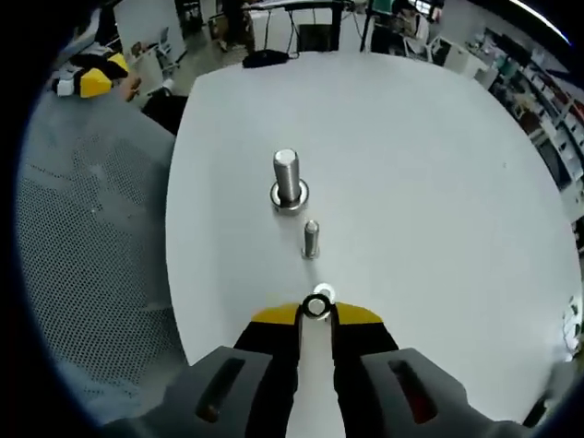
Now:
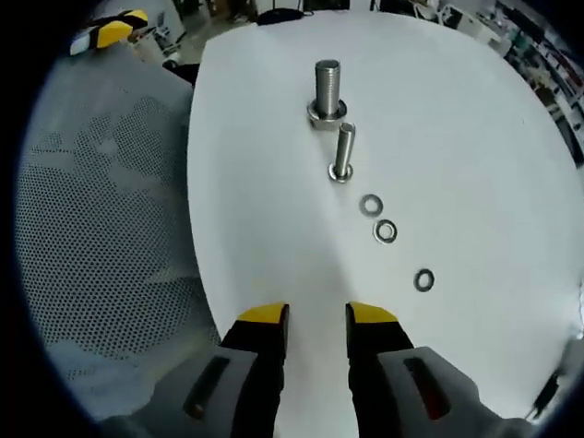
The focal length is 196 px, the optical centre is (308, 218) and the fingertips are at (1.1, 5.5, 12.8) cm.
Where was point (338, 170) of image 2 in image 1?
[307, 251]
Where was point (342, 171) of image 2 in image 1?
[311, 252]
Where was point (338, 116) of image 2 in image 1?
[300, 203]
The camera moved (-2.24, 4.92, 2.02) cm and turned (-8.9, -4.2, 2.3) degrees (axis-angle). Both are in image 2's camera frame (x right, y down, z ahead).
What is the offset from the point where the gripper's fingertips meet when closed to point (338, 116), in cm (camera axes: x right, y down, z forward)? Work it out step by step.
Same point in image 1: (300, 203)
Lens distortion: too large to triangulate
Depth ≈ 15.7 cm
Right of the camera ≈ 2.7 cm
Down from the camera ≈ -9.1 cm
From the fingertips = (right, down, depth) - fingertips = (2.7, -9.1, 15.7) - (1.1, 5.5, 12.8) = (1.6, -14.6, 2.9) cm
Is that point where the fingertips would close? no
